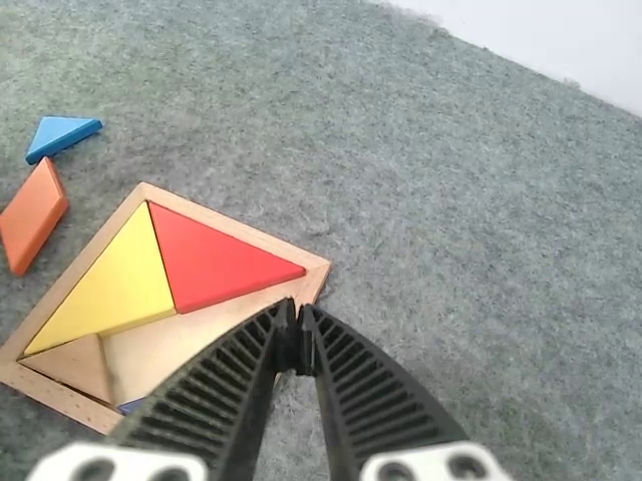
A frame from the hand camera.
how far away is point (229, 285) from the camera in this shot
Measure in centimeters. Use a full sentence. The z-distance from the camera to point (229, 285) is 23.6 cm.
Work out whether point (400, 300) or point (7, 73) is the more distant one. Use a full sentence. Given point (400, 300) and point (7, 73), the farther one from the lens is point (7, 73).
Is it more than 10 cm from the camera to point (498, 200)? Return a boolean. true
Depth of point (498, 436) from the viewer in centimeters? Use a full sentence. The estimated depth of point (498, 436) from the camera is 22.2 cm.
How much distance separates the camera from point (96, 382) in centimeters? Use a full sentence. The camera is separated from point (96, 382) by 20.7 cm.
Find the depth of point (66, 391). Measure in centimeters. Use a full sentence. Point (66, 391) has a depth from the camera of 20.3 cm.
